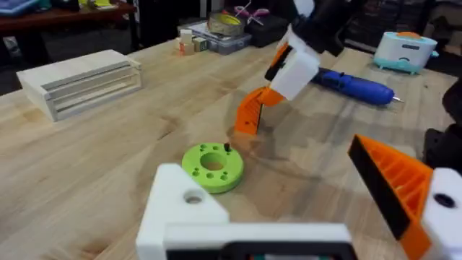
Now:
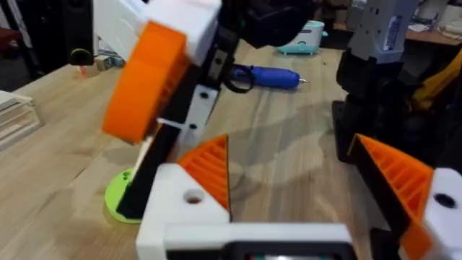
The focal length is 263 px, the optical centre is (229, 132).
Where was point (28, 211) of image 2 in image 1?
[120, 155]
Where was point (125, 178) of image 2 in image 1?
[201, 149]
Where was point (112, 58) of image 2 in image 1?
[209, 41]
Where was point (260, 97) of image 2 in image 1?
[344, 107]
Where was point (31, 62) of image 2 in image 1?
[136, 35]
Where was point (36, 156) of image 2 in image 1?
[133, 113]
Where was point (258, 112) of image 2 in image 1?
[338, 121]
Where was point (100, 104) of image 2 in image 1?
[190, 81]
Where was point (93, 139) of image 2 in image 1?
[179, 110]
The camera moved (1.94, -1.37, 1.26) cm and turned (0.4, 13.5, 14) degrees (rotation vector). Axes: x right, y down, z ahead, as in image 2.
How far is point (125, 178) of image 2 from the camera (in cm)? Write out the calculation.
In image 1: (201, 149)
Lens distortion: small
Corrected for the turn = (201, 149) rotated by (-0.4, -13.5, -14) degrees = (142, 166)
Parallax in x = 142 - 125 = 17 px
Pixels from centre = 142 - 229 = -87 px
Depth = (focal length * move right - pixels from centre * move ahead) / parallax = (263 * 1.94 - (-87) * 1.26) / 17 = (510.22 - (-109.62)) / 17 = 619.84 / 17 = 36.5 cm
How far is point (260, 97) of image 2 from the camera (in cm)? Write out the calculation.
In image 1: (344, 107)
Lens distortion: small
Corrected for the turn = (344, 107) rotated by (-0.4, -13.5, -14) degrees = (268, 92)
Parallax in x = 268 - 260 = 8 px, too small to triangulate
Depth by eye ≈ 59.9 cm
